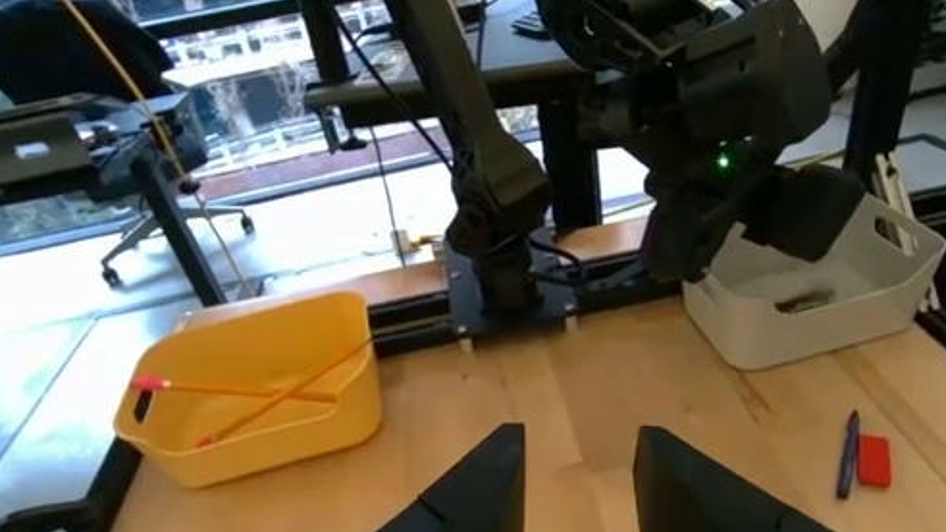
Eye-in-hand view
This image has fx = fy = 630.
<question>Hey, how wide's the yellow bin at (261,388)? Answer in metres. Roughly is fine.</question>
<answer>Around 0.21 m, I'd say.</answer>
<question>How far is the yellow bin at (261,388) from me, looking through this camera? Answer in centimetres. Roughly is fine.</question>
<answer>Approximately 61 cm.</answer>
